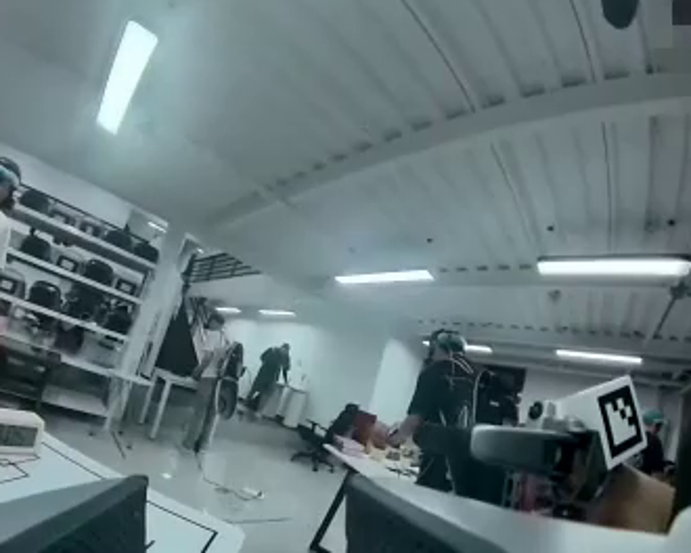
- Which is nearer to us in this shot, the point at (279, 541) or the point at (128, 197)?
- the point at (279, 541)
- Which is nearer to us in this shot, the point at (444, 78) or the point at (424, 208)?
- the point at (444, 78)
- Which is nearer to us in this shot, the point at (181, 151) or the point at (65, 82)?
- the point at (65, 82)
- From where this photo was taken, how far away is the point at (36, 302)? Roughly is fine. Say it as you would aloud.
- two hundred thirteen centimetres
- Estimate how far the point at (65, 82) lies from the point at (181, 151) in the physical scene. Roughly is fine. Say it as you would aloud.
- one hundred twenty-six centimetres
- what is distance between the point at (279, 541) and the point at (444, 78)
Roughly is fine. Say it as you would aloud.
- three hundred nineteen centimetres
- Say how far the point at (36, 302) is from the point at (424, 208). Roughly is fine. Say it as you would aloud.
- three hundred eighty-eight centimetres
